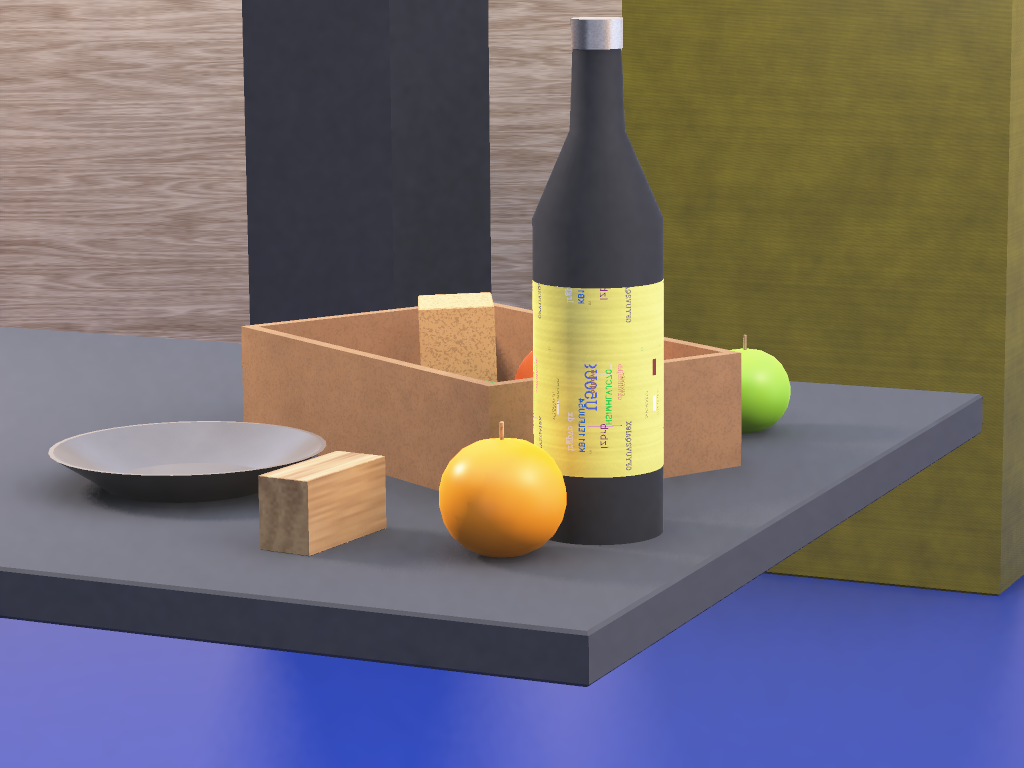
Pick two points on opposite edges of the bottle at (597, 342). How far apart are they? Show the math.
Physical size ≈ 30.2 cm
Edges: (597, 17), (597, 544)
Apparent size = 544 − 17 = 527 px
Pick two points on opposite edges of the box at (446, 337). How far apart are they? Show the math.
Physical size ≈ 4.8 cm
Edges: (420, 339), (494, 336)
Apparent size = √((494 − 420)² + (339 − 336)²) = 74 px
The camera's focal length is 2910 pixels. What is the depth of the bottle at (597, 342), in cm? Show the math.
Depth = focal length × physical size / apparent size = 2910 × 30.2 / 527 = 166.8 cm
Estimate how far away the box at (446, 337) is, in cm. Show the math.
Depth = focal length × physical size / apparent size = 2910 × 4.8 / 74 = 188.8 cm
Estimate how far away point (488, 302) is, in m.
1.919
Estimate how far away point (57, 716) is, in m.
3.556
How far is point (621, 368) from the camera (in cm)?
166.7
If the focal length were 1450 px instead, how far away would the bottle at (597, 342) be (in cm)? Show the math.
Depth = focal length × physical size / apparent size = 1450 × 30.2 / 527 = 83.1 cm
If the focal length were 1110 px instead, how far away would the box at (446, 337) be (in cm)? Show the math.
Depth = focal length × physical size / apparent size = 1110 × 4.8 / 74 = 72.0 cm
